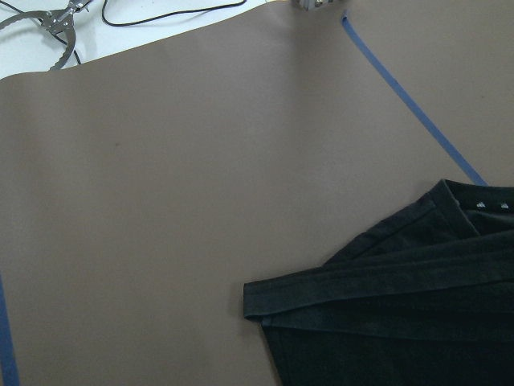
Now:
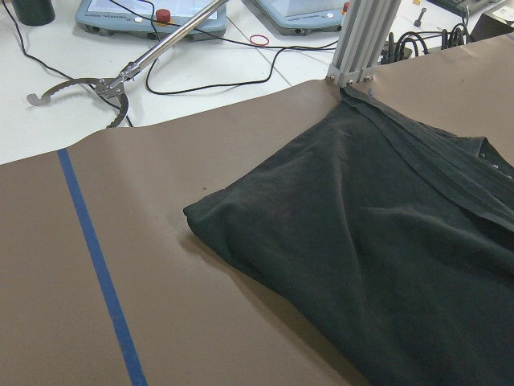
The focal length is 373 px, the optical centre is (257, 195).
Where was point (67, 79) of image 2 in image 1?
[16, 13]
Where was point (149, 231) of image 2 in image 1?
[48, 195]
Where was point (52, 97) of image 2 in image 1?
[1, 35]
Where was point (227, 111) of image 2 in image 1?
[162, 46]
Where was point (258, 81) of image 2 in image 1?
[231, 5]
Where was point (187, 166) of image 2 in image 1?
[103, 116]
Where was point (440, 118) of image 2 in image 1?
[431, 45]
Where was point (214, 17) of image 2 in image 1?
out of view
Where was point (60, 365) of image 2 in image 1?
out of view
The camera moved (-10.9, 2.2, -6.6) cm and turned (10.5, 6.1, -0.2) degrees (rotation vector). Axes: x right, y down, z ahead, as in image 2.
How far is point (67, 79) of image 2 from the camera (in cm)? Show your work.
Same point in image 1: (16, 13)
Lens distortion: small
With the camera's turn undone = (16, 13) rotated by (-10.5, -6.1, 0.2) degrees = (-24, 80)
Parallax in x = -24 - 67 = -91 px
Pixels from centre = -24 - 257 = -281 px
Depth = (focal length × move right - pixels from centre × move ahead) / parallax = (373 × (-10.9) - (-281) × (-6.6)) / (-91) = (-4065.7 - 1854.6) / (-91) = -5920.3 / (-91) = 65.1 cm
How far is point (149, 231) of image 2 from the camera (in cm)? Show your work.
Same point in image 1: (48, 195)
Lens distortion: small
With the camera's turn undone = (48, 195) rotated by (-10.5, -6.1, 0.2) degrees = (-12, 266)
Parallax in x = -12 - 149 = -161 px
Pixels from centre = -12 - 257 = -269 px
Depth = (focal length × move right - pixels from centre × move ahead) / parallax = (373 × (-10.9) - (-269) × (-6.6)) / (-161) = (-4065.7 - 1775.4) / (-161) = -5841.1 / (-161) = 36.3 cm
